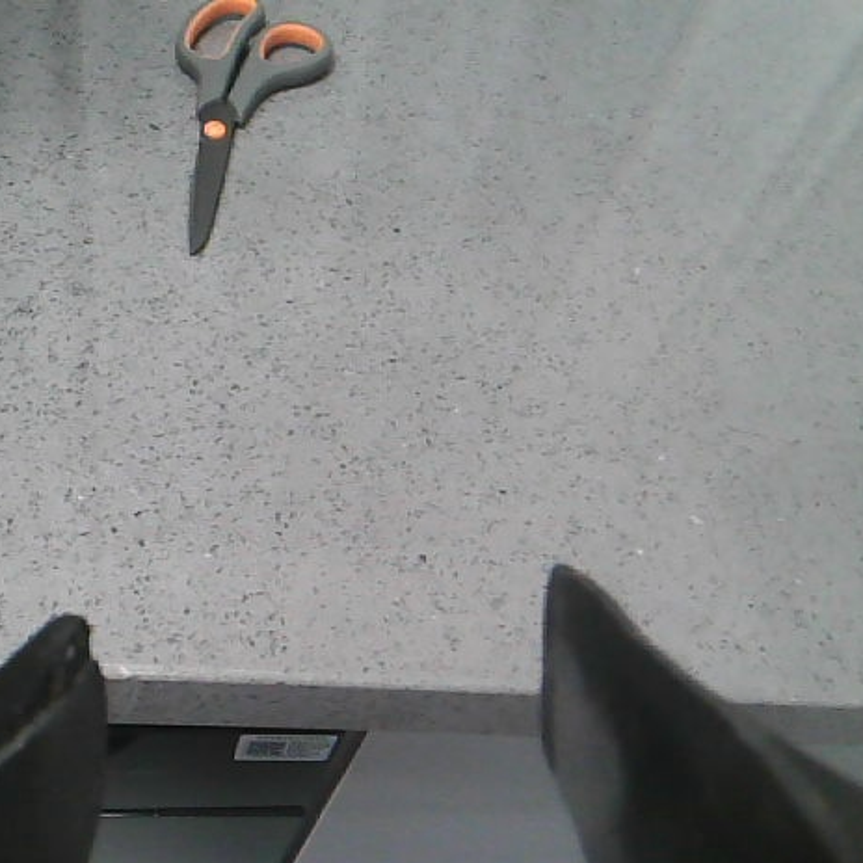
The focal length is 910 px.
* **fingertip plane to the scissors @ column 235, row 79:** 39.7 cm
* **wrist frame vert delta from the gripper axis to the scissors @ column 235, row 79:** up: 7.1 cm
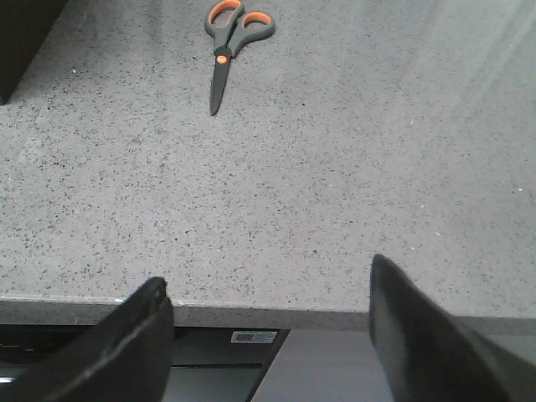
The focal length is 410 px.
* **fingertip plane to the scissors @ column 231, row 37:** 39.6 cm
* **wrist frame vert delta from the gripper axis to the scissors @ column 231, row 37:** up: 7.0 cm
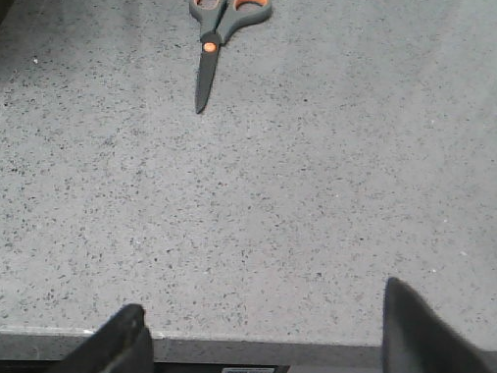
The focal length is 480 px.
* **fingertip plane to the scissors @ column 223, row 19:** 39.4 cm
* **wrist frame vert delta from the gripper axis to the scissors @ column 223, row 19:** up: 7.3 cm
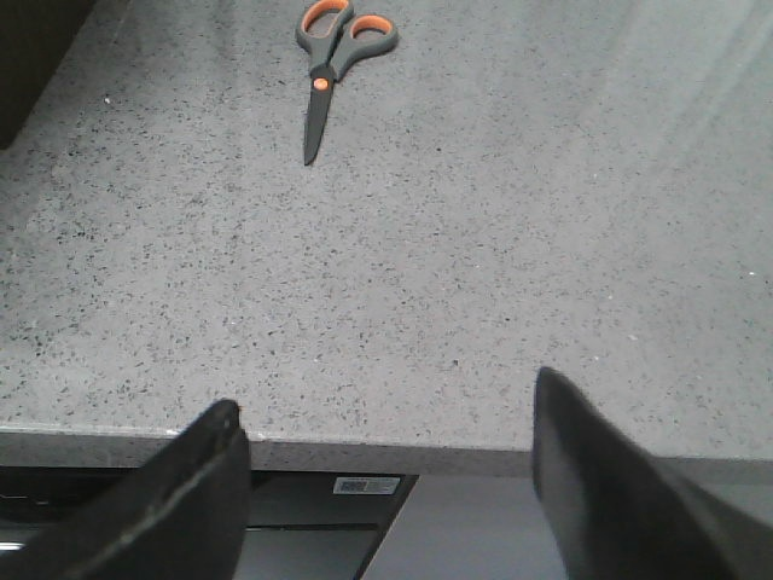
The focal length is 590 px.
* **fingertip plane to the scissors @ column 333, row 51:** 39.7 cm
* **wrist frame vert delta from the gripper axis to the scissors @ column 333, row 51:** up: 7.1 cm
